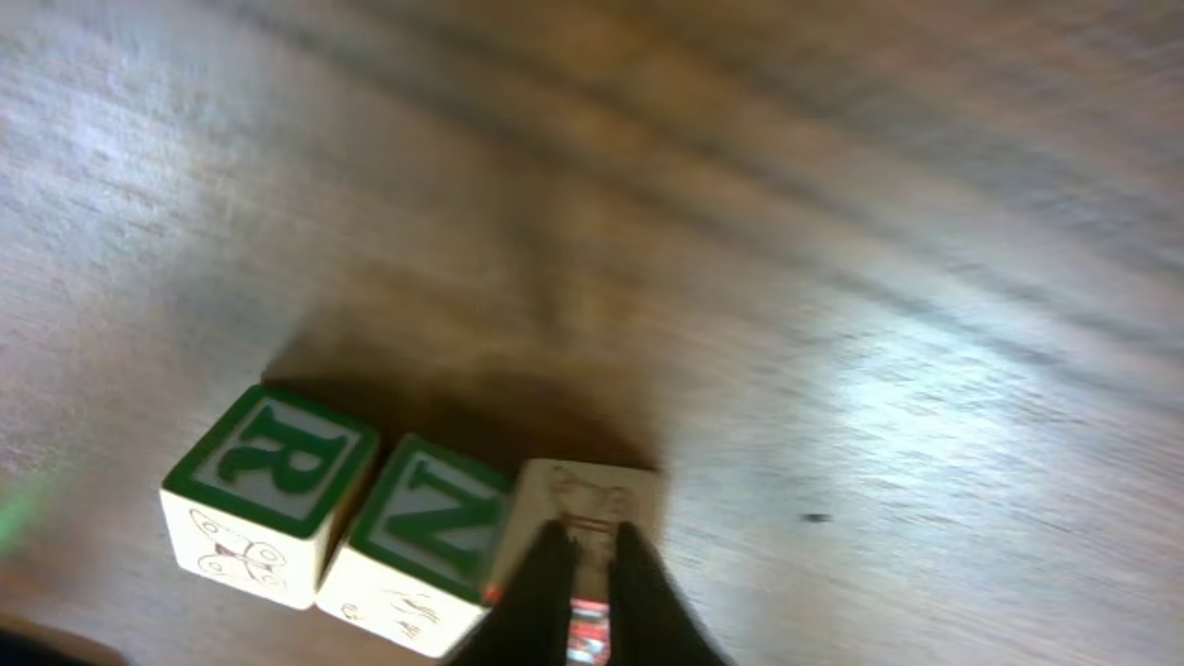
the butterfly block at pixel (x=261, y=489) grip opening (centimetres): 3.2
